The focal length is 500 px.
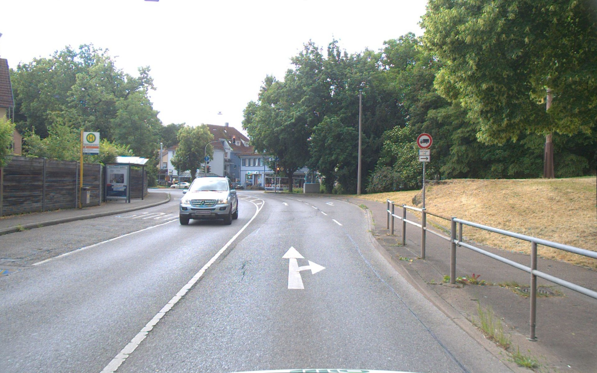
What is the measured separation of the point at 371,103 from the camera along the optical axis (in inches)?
2100

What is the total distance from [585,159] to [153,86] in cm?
3928

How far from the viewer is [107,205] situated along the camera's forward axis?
26.7 meters

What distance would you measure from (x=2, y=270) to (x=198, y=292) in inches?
169

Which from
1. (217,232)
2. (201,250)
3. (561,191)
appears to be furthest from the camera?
(561,191)

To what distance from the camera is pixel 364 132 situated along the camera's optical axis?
55.6 metres

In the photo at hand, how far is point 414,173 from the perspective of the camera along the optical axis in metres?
48.2

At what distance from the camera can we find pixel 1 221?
1580cm

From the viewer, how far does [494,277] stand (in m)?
7.85

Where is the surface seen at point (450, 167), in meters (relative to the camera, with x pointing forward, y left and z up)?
(44.89, -13.18, 1.41)

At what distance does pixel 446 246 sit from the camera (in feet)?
37.3

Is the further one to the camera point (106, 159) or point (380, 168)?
point (380, 168)

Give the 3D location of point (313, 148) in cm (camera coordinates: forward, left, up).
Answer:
(5660, -114, 372)

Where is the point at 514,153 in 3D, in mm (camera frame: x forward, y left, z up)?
(40980, -17226, 2319)

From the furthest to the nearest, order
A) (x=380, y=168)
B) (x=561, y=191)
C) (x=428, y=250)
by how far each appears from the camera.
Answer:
(x=380, y=168) > (x=561, y=191) > (x=428, y=250)

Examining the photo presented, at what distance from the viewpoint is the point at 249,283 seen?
7.78 meters

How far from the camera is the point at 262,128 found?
6025cm

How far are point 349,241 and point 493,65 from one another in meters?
5.54

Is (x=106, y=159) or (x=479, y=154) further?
(x=479, y=154)

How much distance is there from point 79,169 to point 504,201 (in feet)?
61.4

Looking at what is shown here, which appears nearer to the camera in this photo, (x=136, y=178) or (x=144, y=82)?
(x=136, y=178)

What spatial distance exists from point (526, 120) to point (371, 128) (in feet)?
137

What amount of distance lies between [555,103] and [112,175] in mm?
25863
